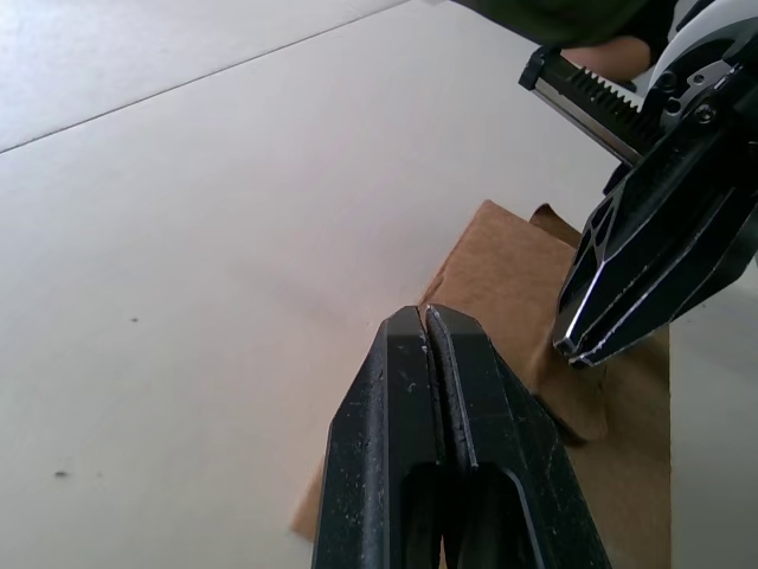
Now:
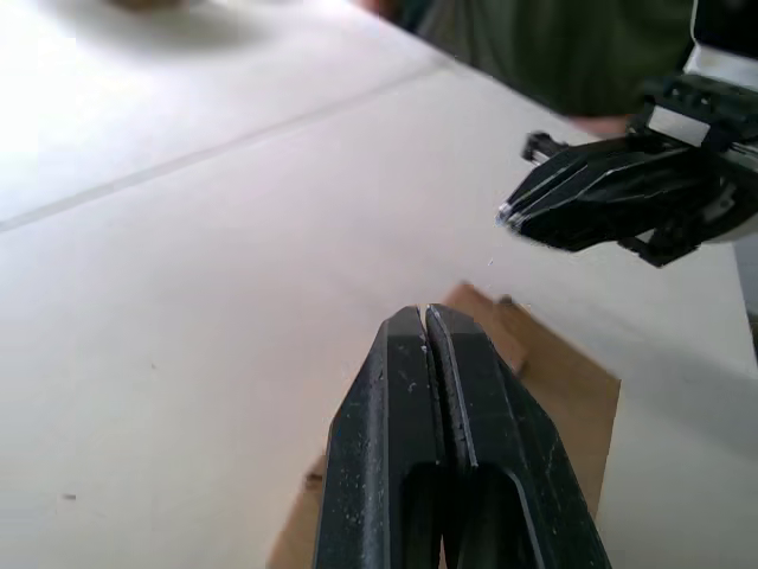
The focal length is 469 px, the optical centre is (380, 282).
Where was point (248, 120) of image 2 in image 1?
[219, 48]
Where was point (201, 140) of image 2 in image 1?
[169, 70]
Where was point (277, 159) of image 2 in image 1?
[258, 89]
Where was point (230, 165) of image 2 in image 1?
[205, 96]
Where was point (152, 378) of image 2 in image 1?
[145, 331]
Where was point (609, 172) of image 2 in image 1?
moved
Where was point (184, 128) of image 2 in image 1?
[147, 57]
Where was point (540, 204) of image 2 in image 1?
moved
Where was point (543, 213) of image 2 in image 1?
moved
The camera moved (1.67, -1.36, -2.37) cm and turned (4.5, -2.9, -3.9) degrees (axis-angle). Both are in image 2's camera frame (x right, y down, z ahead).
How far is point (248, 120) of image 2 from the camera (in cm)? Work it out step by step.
Match in image 1: (219, 48)
Lens distortion: small
Corrected for the turn = (219, 48) rotated by (-4.5, 2.9, 3.9) degrees = (264, 86)
Disparity in y = 86 - 120 = -34 px
Pixels from centre = 86 - 282 = -196 px
Depth = (focal length * move down - pixels from centre * move ahead) / disparity = (469 * (-1.36) - (-196) * (-2.37)) / (-34) = (-637.84 - 464.52) / (-34) = -1102.36 / (-34) = 32.4 cm
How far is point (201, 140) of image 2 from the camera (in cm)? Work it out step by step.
Match in image 1: (169, 70)
Lens distortion: small
Corrected for the turn = (169, 70) rotated by (-4.5, 2.9, 3.9) degrees = (216, 104)
Disparity in y = 104 - 140 = -36 px
Pixels from centre = 104 - 282 = -178 px
Depth = (focal length * move down - pixels from centre * move ahead) / disparity = (469 * (-1.36) - (-178) * (-2.37)) / (-36) = (-637.84 - 421.86) / (-36) = -1059.7 / (-36) = 29.4 cm
